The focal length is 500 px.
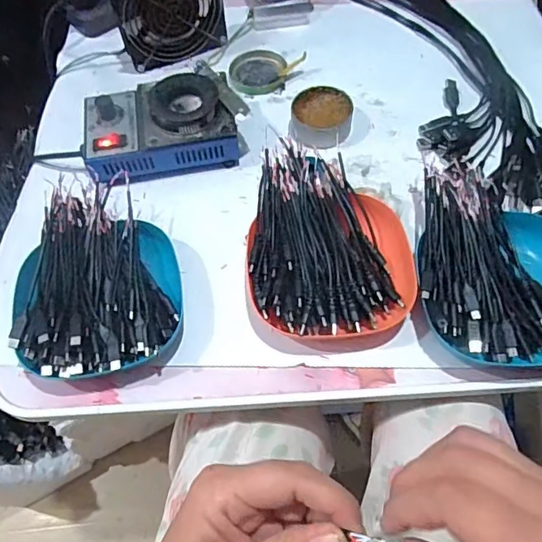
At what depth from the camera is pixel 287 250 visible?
1.356ft

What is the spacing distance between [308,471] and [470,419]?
23.1 cm

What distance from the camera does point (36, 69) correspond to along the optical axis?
0.727 m

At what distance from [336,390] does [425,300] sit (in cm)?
10.1

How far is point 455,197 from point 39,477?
75.0 cm

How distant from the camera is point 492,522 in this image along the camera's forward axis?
18.5 cm

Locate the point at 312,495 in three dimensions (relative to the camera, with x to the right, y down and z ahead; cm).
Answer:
(1.9, 10.0, 22.5)

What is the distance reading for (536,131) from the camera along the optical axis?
511 millimetres

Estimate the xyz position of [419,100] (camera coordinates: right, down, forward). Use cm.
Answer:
(16.3, -18.7, 55.1)

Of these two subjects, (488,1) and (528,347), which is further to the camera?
(488,1)

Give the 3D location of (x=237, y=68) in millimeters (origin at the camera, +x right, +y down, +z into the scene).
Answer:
(-39, -237, 589)

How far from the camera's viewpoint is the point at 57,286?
409 millimetres

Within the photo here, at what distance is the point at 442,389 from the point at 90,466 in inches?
26.52

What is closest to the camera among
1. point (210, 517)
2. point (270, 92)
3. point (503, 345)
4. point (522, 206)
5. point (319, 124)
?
point (210, 517)

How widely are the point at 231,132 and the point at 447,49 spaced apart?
0.292 m

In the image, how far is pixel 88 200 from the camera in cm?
44.9

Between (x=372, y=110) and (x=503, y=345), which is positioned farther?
(x=372, y=110)

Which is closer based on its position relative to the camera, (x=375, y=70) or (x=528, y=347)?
(x=528, y=347)

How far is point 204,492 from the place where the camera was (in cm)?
23.6

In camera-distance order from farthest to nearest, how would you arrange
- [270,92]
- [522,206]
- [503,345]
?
[270,92] > [522,206] > [503,345]

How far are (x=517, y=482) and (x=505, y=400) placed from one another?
0.571 m

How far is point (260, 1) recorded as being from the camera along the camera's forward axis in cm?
62.3

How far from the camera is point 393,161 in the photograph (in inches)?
20.16
